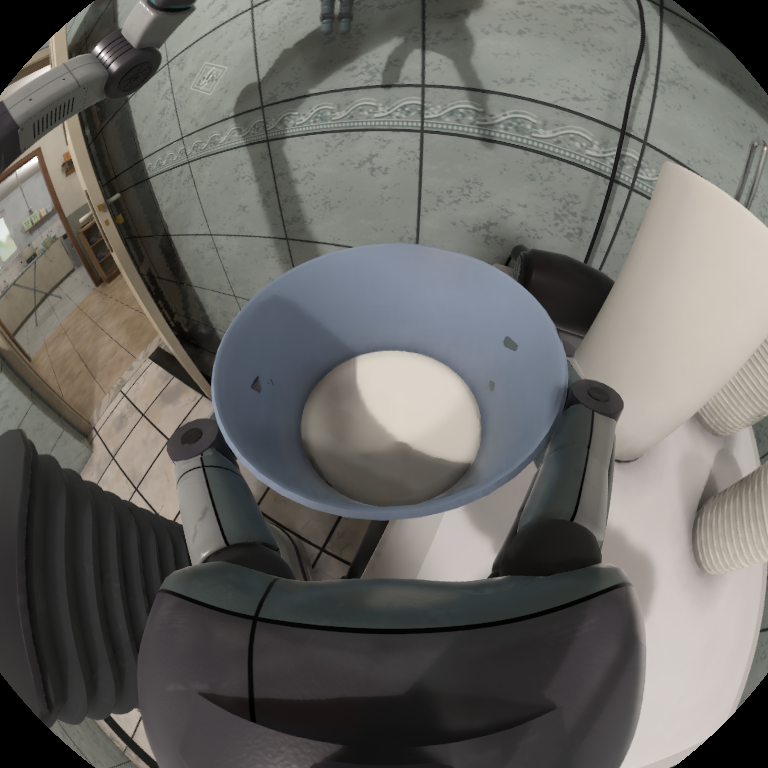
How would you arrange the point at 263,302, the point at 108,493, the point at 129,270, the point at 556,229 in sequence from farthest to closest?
1. the point at 129,270
2. the point at 556,229
3. the point at 108,493
4. the point at 263,302

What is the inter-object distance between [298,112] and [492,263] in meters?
0.462

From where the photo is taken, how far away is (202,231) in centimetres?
70.0

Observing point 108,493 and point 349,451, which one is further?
point 108,493

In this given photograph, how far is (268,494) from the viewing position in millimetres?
983

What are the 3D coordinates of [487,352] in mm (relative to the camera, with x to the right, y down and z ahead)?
(48, -15, 129)

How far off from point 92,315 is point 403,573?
362.9cm

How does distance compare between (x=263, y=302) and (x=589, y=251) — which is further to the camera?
(x=589, y=251)

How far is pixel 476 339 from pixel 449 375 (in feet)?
0.088

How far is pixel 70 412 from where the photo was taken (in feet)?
3.102

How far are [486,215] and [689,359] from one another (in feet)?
1.288

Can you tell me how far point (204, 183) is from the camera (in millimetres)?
545

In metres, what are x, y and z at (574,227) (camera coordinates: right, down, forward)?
(0.295, -0.243, 0.335)

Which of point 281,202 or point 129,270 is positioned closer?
point 281,202

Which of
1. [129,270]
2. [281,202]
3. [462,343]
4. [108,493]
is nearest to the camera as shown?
[462,343]

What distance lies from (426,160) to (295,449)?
467 mm

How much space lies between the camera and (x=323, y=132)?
374 mm

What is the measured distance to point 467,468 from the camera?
120 millimetres

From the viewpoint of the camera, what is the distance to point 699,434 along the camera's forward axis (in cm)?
19.6

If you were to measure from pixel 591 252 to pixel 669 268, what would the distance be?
0.340m

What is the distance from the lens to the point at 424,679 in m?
0.017

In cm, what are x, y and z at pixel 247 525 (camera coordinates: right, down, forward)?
(-3.0, 3.1, 5.4)

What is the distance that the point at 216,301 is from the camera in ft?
3.229
